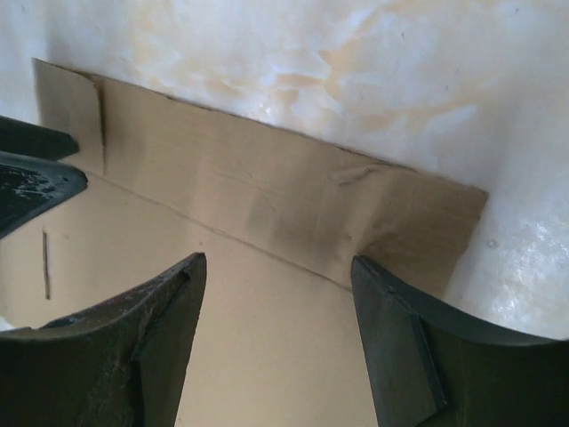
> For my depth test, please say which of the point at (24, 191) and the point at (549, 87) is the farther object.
the point at (24, 191)
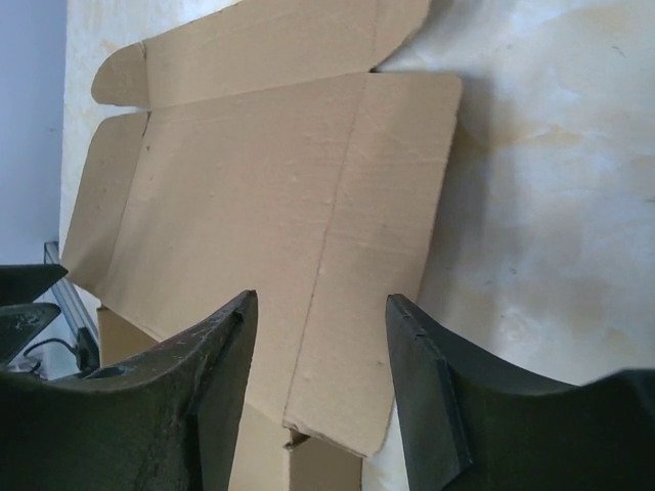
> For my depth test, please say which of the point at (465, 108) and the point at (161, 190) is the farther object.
the point at (161, 190)
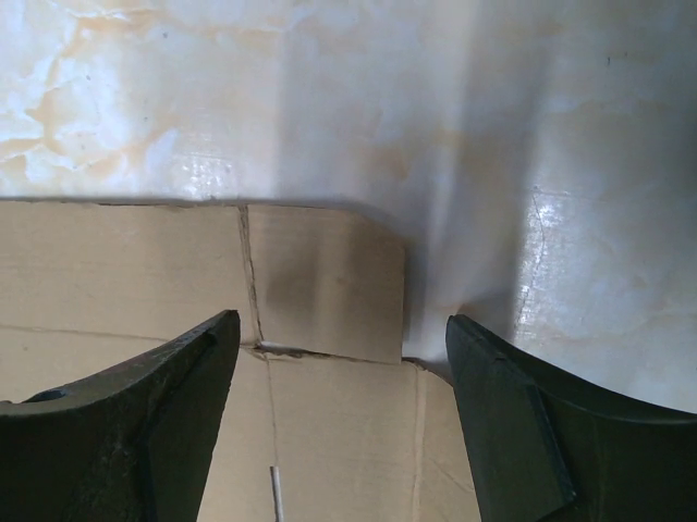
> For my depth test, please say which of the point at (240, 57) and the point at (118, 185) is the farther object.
the point at (118, 185)
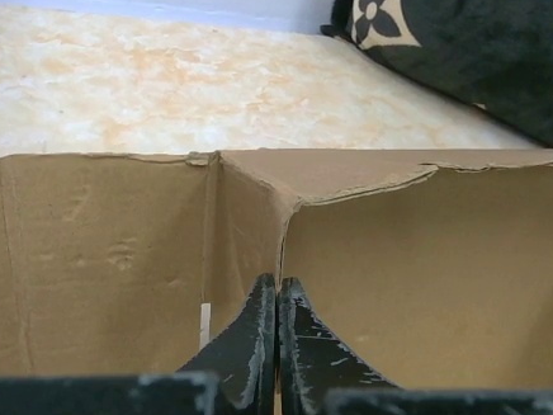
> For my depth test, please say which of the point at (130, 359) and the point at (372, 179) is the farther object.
the point at (130, 359)
